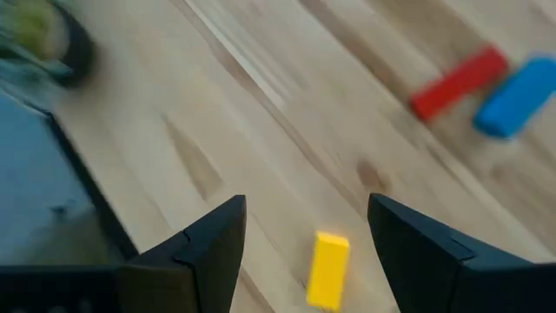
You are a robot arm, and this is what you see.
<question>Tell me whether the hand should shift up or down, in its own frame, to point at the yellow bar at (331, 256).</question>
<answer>down</answer>
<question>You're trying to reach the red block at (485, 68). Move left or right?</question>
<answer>right</answer>
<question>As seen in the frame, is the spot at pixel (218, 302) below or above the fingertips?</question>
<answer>Below</answer>
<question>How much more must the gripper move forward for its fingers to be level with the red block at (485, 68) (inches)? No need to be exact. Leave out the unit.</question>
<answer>6</answer>
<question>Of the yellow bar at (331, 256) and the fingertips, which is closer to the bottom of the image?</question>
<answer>The yellow bar at (331, 256)</answer>
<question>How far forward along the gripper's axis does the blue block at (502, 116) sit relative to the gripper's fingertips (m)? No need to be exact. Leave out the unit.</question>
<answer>0.11</answer>
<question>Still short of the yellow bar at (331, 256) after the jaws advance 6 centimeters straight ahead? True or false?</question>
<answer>True</answer>
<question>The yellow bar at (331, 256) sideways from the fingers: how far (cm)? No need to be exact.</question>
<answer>right: 3</answer>
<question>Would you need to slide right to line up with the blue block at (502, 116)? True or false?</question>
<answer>True</answer>
